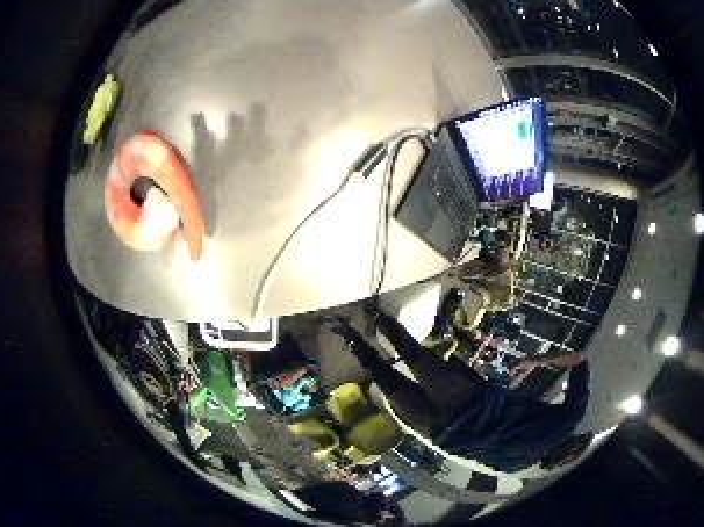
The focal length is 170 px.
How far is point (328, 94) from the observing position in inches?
6.18

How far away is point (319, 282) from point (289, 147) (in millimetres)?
196

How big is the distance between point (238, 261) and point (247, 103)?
185mm

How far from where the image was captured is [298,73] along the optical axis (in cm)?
12.6

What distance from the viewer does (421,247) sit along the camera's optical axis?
395 mm

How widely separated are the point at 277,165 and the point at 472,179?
1.687ft

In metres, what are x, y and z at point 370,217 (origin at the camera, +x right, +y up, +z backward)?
(0.030, 0.076, -0.278)

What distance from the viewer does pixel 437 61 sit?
18.3cm

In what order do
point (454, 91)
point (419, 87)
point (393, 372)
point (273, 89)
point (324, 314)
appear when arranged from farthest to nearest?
point (324, 314)
point (393, 372)
point (454, 91)
point (419, 87)
point (273, 89)

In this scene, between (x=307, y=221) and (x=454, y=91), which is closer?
(x=307, y=221)

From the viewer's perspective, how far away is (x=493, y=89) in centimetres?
32.2

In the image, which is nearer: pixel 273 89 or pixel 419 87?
pixel 273 89

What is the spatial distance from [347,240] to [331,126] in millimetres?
169

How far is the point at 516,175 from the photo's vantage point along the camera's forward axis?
0.989 feet

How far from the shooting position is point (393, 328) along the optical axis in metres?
0.993

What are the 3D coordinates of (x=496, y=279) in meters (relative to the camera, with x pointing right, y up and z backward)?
(1.017, -0.183, -1.020)

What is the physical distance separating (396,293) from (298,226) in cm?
114.2

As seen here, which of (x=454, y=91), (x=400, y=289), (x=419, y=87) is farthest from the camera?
(x=400, y=289)

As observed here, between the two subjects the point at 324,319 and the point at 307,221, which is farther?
the point at 324,319

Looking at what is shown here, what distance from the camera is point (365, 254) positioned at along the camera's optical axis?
0.307 metres

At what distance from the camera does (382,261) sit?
0.336 metres

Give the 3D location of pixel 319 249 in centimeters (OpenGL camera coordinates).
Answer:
(-4.8, 1.9, -25.6)

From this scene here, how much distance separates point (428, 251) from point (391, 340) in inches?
27.65
